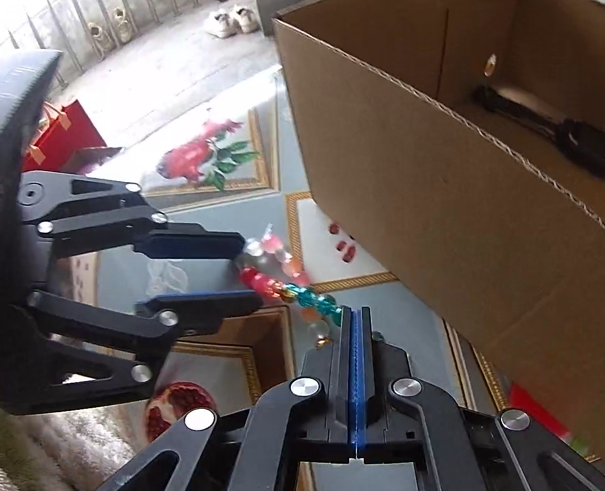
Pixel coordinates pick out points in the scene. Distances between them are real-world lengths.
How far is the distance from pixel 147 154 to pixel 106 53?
2.22m

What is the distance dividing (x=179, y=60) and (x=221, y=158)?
4.803 feet

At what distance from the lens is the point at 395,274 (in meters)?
0.19

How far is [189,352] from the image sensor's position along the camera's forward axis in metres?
0.19

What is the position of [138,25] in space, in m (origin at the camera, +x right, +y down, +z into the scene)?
(-1.159, -1.413, 1.733)

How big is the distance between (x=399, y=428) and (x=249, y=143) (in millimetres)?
240

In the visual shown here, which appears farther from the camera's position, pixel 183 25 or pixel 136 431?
pixel 183 25

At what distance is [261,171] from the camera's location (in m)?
0.25

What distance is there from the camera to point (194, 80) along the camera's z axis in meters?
1.24

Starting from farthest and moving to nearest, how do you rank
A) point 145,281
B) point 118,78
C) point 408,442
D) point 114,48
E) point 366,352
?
1. point 114,48
2. point 118,78
3. point 145,281
4. point 366,352
5. point 408,442

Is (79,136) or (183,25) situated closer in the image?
(79,136)

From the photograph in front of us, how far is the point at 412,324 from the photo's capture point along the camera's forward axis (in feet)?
0.57

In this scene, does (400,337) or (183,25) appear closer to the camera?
(400,337)

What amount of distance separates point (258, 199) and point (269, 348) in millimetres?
102

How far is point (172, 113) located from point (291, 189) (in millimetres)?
1140

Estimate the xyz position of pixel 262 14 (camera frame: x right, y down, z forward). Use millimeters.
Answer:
(-211, -962, 1198)

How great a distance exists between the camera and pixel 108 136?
3.962 ft

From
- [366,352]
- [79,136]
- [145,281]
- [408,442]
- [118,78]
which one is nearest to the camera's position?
[408,442]

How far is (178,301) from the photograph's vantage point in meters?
0.16

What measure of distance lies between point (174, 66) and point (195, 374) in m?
1.57

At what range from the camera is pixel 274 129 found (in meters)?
0.27

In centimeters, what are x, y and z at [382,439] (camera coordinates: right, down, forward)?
(1.6, 4.3, 6.5)

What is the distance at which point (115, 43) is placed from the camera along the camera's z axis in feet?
5.66
